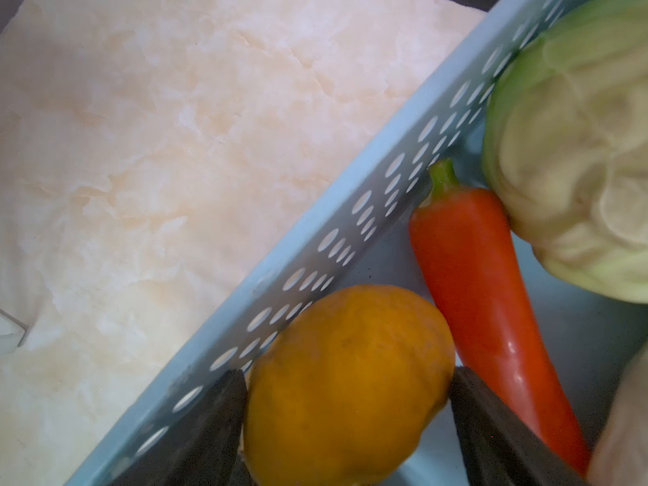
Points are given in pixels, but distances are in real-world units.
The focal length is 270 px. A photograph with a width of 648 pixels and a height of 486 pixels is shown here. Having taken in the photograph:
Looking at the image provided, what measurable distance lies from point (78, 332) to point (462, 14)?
29.1 cm

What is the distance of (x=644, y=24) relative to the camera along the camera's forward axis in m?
0.062

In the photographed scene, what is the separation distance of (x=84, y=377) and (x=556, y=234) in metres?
0.238

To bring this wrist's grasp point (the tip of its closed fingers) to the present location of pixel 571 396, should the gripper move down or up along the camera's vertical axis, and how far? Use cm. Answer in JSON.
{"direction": "down", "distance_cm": 1.9}

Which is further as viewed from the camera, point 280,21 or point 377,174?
point 280,21

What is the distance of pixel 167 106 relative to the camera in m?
0.181

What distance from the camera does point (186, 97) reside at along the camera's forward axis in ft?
0.589

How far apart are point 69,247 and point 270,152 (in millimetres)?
136

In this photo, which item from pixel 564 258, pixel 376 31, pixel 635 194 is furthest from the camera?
pixel 376 31

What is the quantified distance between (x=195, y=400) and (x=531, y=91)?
0.137 m

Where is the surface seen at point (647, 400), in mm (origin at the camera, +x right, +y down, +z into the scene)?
(113, 52, 87)

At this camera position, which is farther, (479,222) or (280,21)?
(280,21)

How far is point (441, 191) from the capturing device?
111mm

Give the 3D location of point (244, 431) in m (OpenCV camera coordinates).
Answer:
(-0.025, 0.056, 0.091)

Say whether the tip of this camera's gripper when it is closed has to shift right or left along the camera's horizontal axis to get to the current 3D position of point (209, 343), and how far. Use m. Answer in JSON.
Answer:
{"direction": "left", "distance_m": 0.036}

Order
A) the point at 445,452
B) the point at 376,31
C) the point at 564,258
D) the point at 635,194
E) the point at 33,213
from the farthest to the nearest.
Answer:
the point at 33,213
the point at 376,31
the point at 445,452
the point at 564,258
the point at 635,194

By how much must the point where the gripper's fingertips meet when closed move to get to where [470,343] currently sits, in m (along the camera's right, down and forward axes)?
(0.049, -0.011, 0.005)

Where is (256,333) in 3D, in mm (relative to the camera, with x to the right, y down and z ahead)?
(-21, 27, 92)

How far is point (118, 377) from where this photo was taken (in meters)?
0.165

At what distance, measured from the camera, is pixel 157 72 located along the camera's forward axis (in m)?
0.185

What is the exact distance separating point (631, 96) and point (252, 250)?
0.158 meters

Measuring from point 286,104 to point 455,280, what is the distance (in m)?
0.136

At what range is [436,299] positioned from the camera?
4.36 inches

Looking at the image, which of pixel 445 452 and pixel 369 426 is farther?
pixel 445 452

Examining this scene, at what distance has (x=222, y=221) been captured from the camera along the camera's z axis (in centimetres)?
16.5

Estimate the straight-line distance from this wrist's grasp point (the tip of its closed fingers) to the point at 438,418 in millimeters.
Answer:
68

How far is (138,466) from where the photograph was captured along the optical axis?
2.69 inches
